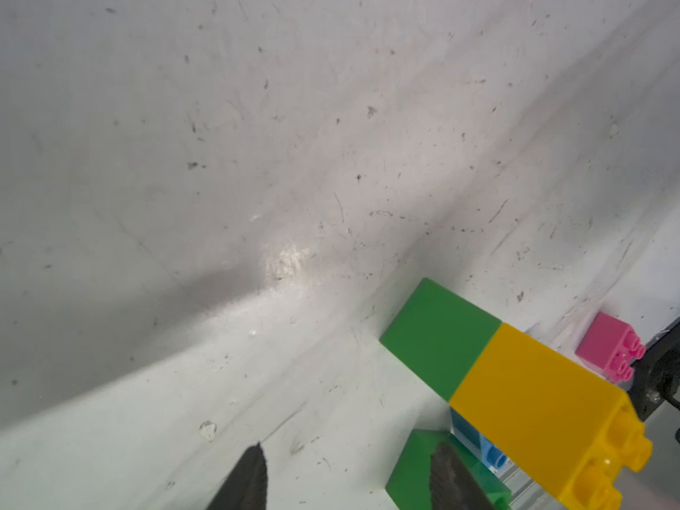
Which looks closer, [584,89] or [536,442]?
[536,442]

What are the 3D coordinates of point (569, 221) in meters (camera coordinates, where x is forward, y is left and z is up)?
(0.211, -0.122, 0.017)

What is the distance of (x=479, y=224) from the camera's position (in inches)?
6.71

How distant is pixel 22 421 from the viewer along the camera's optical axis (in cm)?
10.0

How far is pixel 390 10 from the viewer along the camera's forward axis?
11.6cm

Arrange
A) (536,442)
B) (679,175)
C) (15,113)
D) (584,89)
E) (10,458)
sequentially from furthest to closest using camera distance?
(679,175) → (584,89) → (536,442) → (10,458) → (15,113)

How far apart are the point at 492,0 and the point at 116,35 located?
12.1 centimetres

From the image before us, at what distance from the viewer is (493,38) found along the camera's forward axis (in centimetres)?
14.1

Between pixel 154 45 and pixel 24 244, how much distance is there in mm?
52

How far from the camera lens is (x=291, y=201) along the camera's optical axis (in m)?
0.120

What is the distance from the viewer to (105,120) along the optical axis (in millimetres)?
88

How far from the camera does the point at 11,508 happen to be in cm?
10.6

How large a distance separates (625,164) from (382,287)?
172 millimetres

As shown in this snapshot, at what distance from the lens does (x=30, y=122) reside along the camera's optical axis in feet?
0.266

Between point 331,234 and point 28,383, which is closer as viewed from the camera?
point 28,383

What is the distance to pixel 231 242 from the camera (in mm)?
114

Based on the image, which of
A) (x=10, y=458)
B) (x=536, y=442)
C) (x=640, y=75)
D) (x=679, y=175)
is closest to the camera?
(x=10, y=458)

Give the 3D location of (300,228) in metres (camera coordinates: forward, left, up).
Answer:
(0.125, 0.012, 0.008)

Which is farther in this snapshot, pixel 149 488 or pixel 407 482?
pixel 407 482

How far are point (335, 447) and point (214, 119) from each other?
132 mm

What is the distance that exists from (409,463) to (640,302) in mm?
233

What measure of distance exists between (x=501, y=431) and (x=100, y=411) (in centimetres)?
12.0

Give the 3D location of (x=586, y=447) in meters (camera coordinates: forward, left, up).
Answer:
(0.115, -0.069, -0.051)
